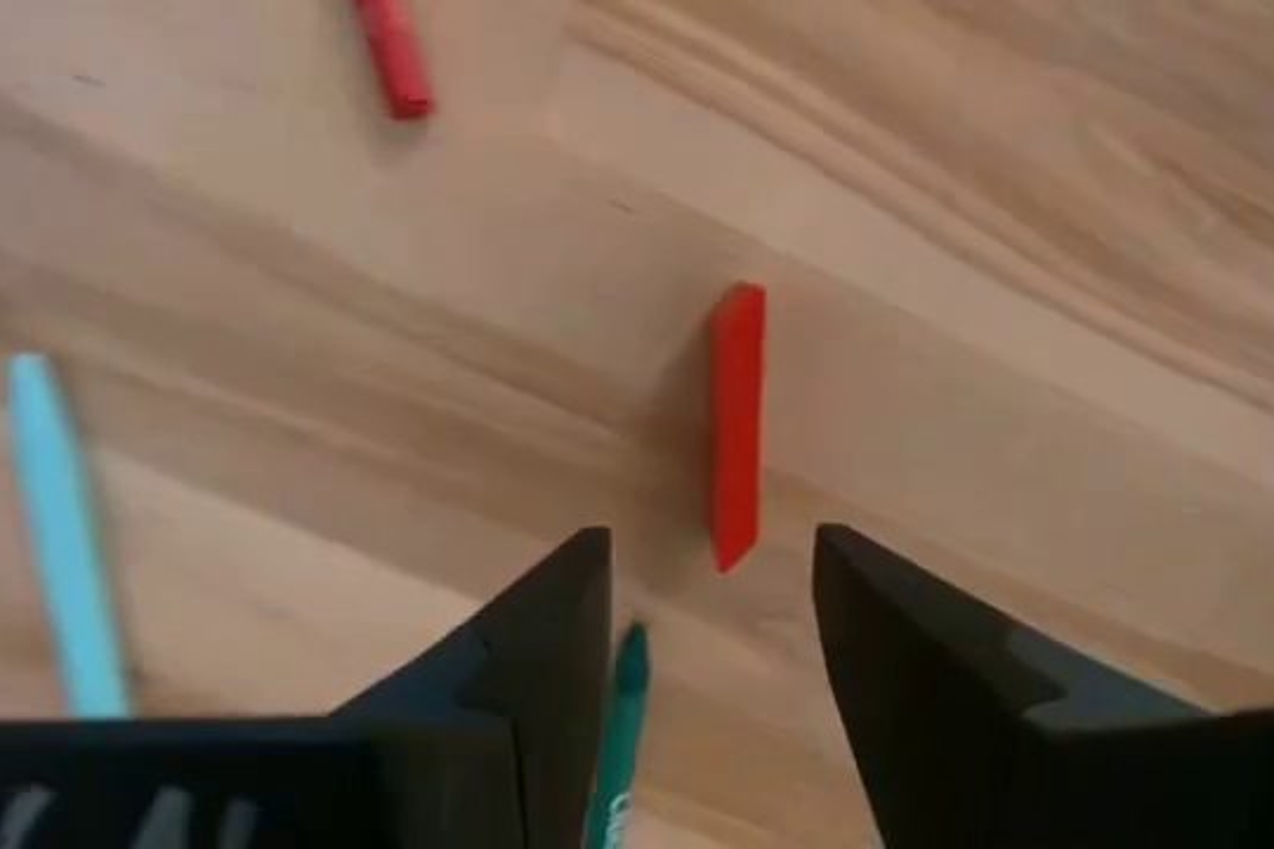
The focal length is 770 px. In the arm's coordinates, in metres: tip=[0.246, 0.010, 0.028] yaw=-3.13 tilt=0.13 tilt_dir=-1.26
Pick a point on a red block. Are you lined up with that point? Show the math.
Red block: at (739, 425)
Where the gripper would land: (711, 478)
Gap right in the picture ≈ 0.005 m
Gap up in the picture ≈ 0.010 m
Picture right, in the arm's axes = (cos(yaw), sin(yaw)) = (cos(-3.13), sin(-3.13)) = (-1.000, -0.012)
Picture up, in the arm's axes = (-sin(yaw), cos(yaw)) = (0.012, -1.000)
Move = gap right * picture right + gap up * picture up = 0.005 * (-1.000, -0.012) + 0.010 * (0.012, -1.000) = (-0.005, -0.010) m
Goal = tip + move = (0.246, 0.010) + (-0.005, -0.010) = (0.241, 0.000) m
Distance to move = sqrt((-0.005)^2 + (-0.010)^2) = 0.011 m
Lined up (within 0.02 m)? 0.011 < 0.02, so yes
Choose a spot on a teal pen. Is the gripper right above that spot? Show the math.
Teal pen: at (624, 708)
Where the gripper would land: (711, 478)
Gap right in the picture ≈ -0.017 m
Gap up in the picture ≈ -0.051 m
Picture right, in the arm's axes = (cos(yaw), sin(yaw)) = (cos(-3.13), sin(-3.13)) = (-1.000, -0.012)
Picture up, in the arm's axes = (-sin(yaw), cos(yaw)) = (0.012, -1.000)
Move = gap right * picture right + gap up * picture up = -0.017 * (-1.000, -0.012) + (-0.051) * (0.012, -1.000) = (0.016, 0.051) m
Goal = tip + move = (0.246, 0.010) + (0.016, 0.051) = (0.262, 0.061) m
Distance to move = sqrt(0.016^2 + 0.051^2) = 0.053 m
Lined up (within 0.02 m)? 0.053 >= 0.02, so no
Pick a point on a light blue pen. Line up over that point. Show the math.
Light blue pen: at (62, 543)
Where the gripper would land: (711, 478)
Gap right in the picture ≈ -0.125 m
Gap up in the picture ≈ -0.014 m
Picture right, in the arm's axes = (cos(yaw), sin(yaw)) = (cos(-3.13), sin(-3.13)) = (-1.000, -0.012)
Picture up, in the arm's axes = (-sin(yaw), cos(yaw)) = (0.012, -1.000)
Move = gap right * picture right + gap up * picture up = -0.125 * (-1.000, -0.012) + (-0.014) * (0.012, -1.000) = (0.125, 0.015) m
Goal = tip + move = (0.246, 0.010) + (0.125, 0.015) = (0.371, 0.025) m
Distance to move = sqrt(0.125^2 + 0.015^2) = 0.126 m
Lined up to begin with (within 0.02 m)? 0.126 >= 0.02, so no
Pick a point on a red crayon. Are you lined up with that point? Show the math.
Red crayon: at (392, 57)
Where the gripper would land: (711, 478)
Gap right in the picture ≈ -0.056 m
Gap up in the picture ≈ 0.074 m
Picture right, in the arm's axes = (cos(yaw), sin(yaw)) = (cos(-3.13), sin(-3.13)) = (-1.000, -0.012)
Picture up, in the arm's axes = (-sin(yaw), cos(yaw)) = (0.012, -1.000)
Move = gap right * picture right + gap up * picture up = -0.056 * (-1.000, -0.012) + 0.074 * (0.012, -1.000) = (0.057, -0.073) m
Goal = tip + move = (0.246, 0.010) + (0.057, -0.073) = (0.303, -0.063) m
Distance to move = sqrt(0.057^2 + (-0.073)^2) = 0.093 m
Lined up (within 0.02 m)? 0.093 >= 0.02, so no
